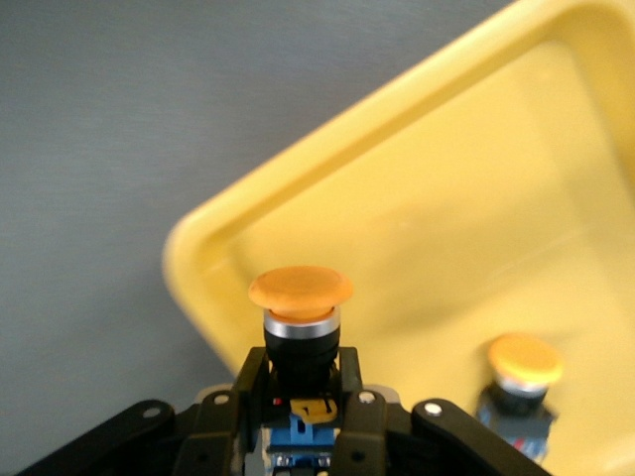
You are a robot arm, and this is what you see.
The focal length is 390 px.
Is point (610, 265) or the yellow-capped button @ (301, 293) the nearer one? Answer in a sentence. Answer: Between point (610, 265) and the yellow-capped button @ (301, 293), the one that comes first in depth is the yellow-capped button @ (301, 293).
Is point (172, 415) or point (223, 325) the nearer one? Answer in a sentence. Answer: Between point (172, 415) and point (223, 325), the one that comes first in depth is point (172, 415).
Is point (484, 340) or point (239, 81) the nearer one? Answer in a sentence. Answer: Between point (484, 340) and point (239, 81), the one that comes first in depth is point (239, 81).
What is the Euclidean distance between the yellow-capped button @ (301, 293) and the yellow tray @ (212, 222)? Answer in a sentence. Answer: The distance separating the yellow-capped button @ (301, 293) and the yellow tray @ (212, 222) is roughly 3.4 in.
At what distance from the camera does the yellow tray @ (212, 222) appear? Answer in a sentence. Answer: Measured from the camera, the yellow tray @ (212, 222) is 7.9 in away.
